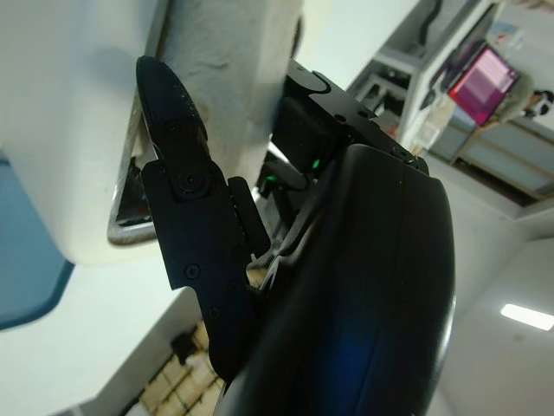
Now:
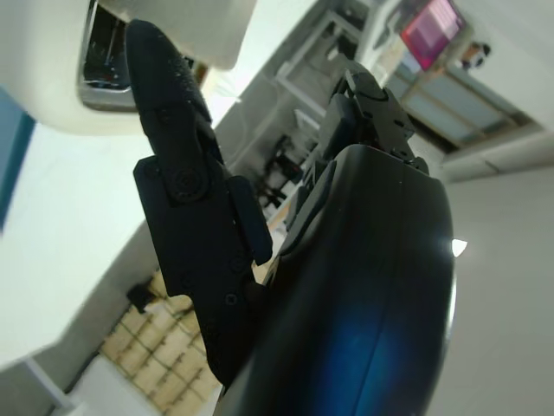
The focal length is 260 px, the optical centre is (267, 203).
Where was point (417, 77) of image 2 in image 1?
[475, 127]
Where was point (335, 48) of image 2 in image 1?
[381, 106]
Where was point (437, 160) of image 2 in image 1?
[511, 214]
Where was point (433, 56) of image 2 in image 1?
[488, 111]
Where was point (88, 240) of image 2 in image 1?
[133, 302]
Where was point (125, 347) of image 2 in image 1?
[163, 398]
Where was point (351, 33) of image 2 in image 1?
[397, 92]
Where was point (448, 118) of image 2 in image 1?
[517, 167]
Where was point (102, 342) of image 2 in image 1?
[143, 390]
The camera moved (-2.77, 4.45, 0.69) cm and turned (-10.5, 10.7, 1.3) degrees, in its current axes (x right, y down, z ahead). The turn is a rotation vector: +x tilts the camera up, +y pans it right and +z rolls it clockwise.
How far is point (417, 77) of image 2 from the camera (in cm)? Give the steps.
Match in image 1: (475, 127)
Lens distortion: small
With the camera's turn undone = (475, 127) rotated by (10.5, -10.7, -1.3) degrees = (414, 81)
Shift in y = 81 - 77 = 4 px, too small to triangulate
Depth by eye ≈ 415.3 cm
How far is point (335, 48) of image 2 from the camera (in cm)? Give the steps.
Match in image 1: (381, 106)
Lens distortion: small
With the camera's turn undone = (381, 106) rotated by (10.5, -10.7, -1.3) degrees = (331, 53)
Shift in y = 53 - 48 = 5 px, too small to triangulate
Depth by eye ≈ 263.2 cm
